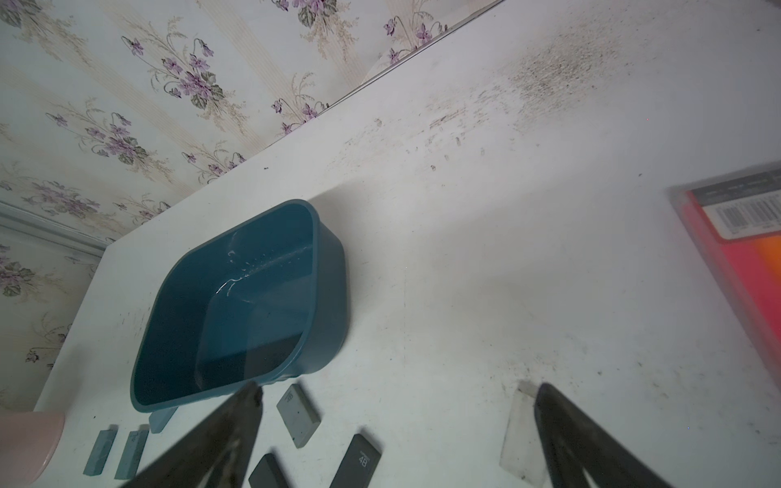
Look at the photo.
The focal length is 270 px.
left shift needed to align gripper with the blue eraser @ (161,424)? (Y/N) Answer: Y
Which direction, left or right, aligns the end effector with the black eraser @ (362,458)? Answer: left
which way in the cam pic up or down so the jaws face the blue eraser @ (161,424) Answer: down
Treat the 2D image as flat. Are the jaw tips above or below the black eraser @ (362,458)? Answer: above
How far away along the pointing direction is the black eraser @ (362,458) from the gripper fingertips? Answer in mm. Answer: 57
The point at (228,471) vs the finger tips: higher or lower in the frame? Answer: lower
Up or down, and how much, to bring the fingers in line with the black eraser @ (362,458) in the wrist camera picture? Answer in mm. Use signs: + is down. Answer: 146
